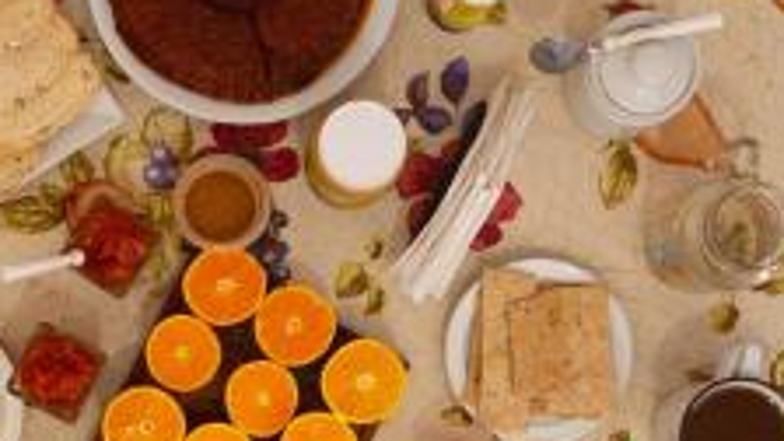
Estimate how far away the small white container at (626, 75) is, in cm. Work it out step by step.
Edge pixels: (565, 77), (700, 77)
Real span ≈ 13.5 cm
Span in pixels = 700 - 565 = 135 px
Focal length ≈ 1720 px
Distance from the camera = focal length * real span / span in pixels = 1720 * 13.5 / 135 = 172.0 cm
